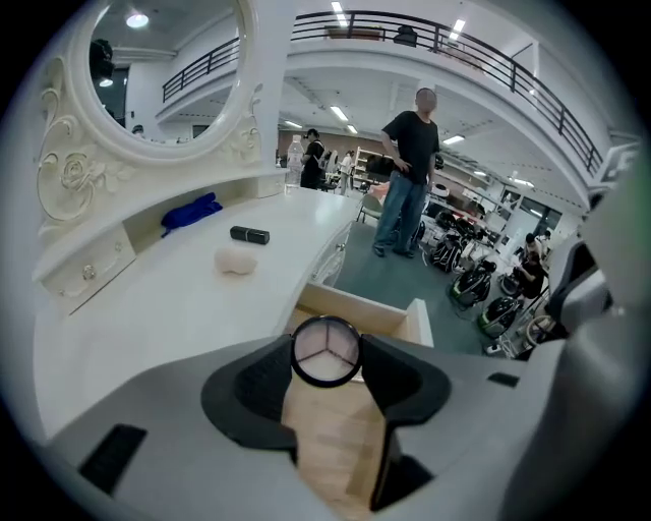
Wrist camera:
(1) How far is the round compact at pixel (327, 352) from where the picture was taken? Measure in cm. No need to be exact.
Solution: 9
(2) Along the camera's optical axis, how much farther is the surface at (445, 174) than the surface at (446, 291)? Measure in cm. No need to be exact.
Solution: 39
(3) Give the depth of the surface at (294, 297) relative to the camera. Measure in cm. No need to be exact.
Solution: 19
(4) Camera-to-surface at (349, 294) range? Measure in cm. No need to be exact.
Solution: 28
